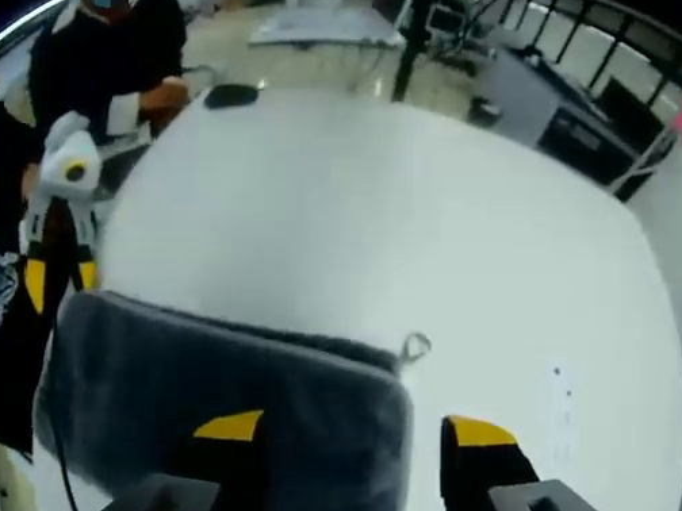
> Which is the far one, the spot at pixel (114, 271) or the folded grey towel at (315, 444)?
The spot at pixel (114, 271)
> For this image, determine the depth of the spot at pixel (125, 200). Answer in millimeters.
301 mm
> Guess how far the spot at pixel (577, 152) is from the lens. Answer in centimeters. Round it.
147 cm
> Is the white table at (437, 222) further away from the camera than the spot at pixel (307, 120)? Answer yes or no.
No
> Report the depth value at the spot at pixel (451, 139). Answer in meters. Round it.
0.44 m
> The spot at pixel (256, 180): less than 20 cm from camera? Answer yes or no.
No
